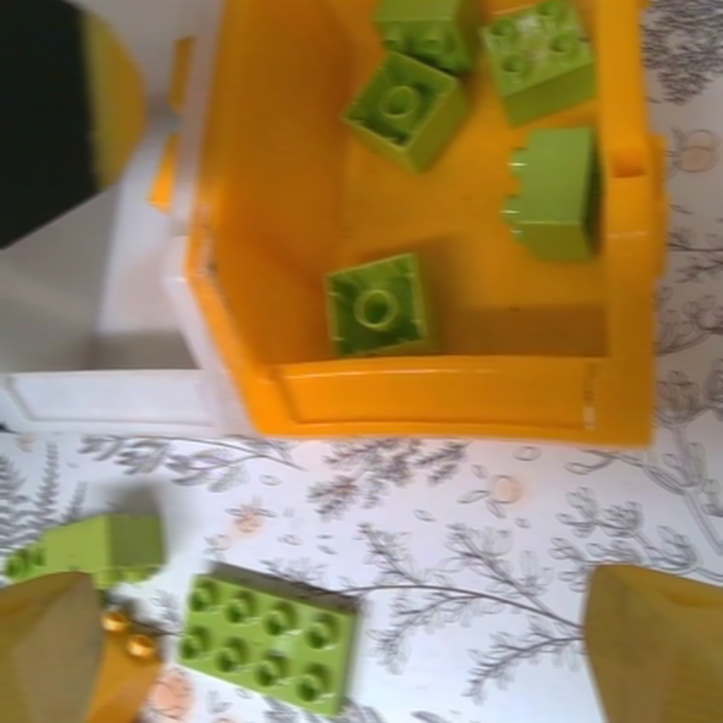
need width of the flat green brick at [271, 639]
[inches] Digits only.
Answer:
1.2
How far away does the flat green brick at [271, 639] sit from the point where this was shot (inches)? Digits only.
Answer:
8.9
